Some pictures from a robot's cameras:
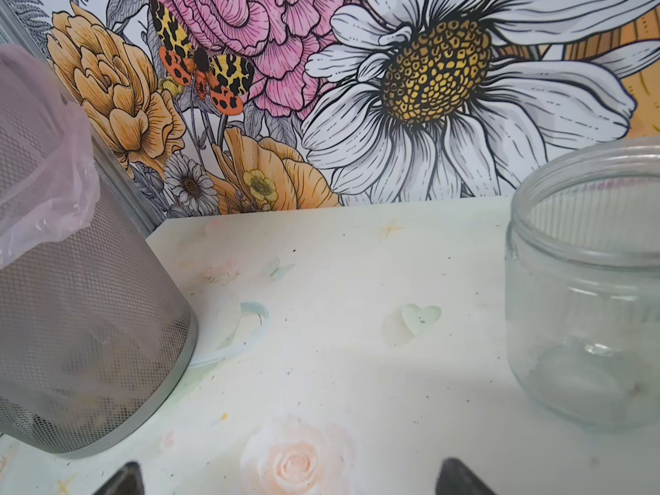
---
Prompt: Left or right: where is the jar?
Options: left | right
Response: right

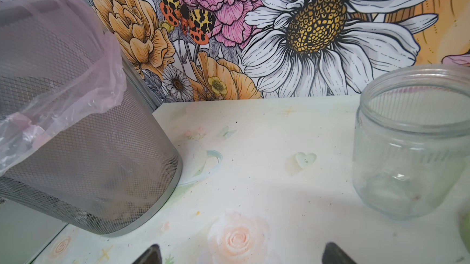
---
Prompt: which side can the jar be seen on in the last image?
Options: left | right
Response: right

